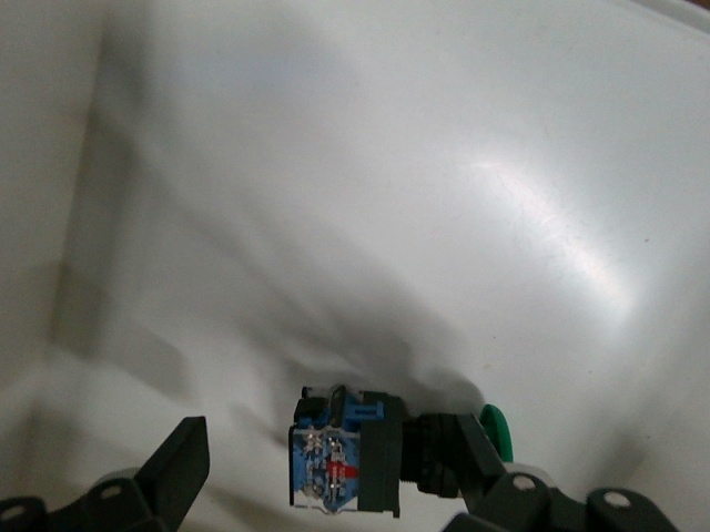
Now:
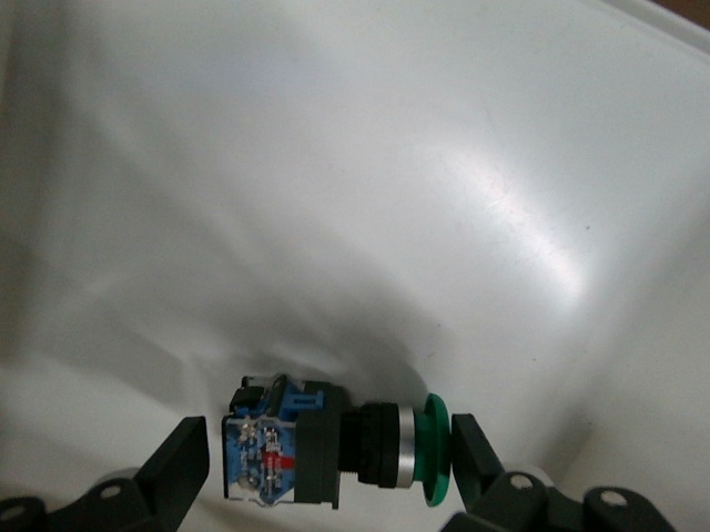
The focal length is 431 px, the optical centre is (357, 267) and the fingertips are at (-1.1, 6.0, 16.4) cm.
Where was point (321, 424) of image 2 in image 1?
[384, 434]
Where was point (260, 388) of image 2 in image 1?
[321, 399]
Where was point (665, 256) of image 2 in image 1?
out of view
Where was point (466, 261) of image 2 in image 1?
[522, 274]
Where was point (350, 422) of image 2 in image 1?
[411, 433]
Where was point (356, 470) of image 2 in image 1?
[417, 480]
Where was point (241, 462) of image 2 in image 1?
[306, 471]
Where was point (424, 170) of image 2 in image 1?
[480, 185]
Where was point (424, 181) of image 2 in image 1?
[480, 196]
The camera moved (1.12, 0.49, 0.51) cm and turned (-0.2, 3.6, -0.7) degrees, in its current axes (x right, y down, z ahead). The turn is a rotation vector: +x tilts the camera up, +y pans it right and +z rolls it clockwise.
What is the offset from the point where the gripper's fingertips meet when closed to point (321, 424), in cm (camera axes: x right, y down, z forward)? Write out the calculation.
In image 1: (384, 434)
Lens distortion: small
Without the rotation = (384, 434) rotated by (0.2, -3.6, 0.7) degrees = (355, 432)
Disparity in x = 355 - 321 = 34 px
Pixels from centre = 355 - 357 = -2 px
Depth = (focal length × move right - pixels from centre × move ahead) / disparity = (431 × 1.12 - (-2) × 0.51) / 34 = (482.72 - (-1.02)) / 34 = 483.74 / 34 = 14.2 cm
Right of the camera = (x - centre x) × depth / focal length = (321 - 357) × 14.2 / 431 = -1.2 cm
Down from the camera = (y - centre y) × depth / focal length = (424 - 267) × 14.2 / 431 = 5.2 cm
From the fingertips = (right, down, depth) - fingertips = (-1.2, 5.2, 14.2) - (-1.1, 6.0, 16.4) = (-0.1, -0.8, -2.2) cm
Between the fingers? maybe
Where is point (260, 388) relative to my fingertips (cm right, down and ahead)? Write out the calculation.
In image 1: (321, 399)
Lens distortion: small
Without the rotation = (321, 399) rotated by (0.2, -3.6, 0.7) degrees = (292, 398)
Disparity in x = 292 - 260 = 32 px
Pixels from centre = 292 - 357 = -65 px
Depth = (focal length × move right - pixels from centre × move ahead) / disparity = (431 × 1.12 - (-65) × 0.51) / 32 = (482.72 - (-33.15)) / 32 = 515.87 / 32 = 16.1 cm
Right of the camera = (x - centre x) × depth / focal length = (260 - 357) × 16.1 / 431 = -3.6 cm
Down from the camera = (y - centre y) × depth / focal length = (388 - 267) × 16.1 / 431 = 4.5 cm
From the fingertips = (right, down, depth) - fingertips = (-3.6, 4.5, 16.1) - (-1.1, 6.0, 16.4) = (-2.5, -1.5, -0.3) cm
Between the fingers? maybe
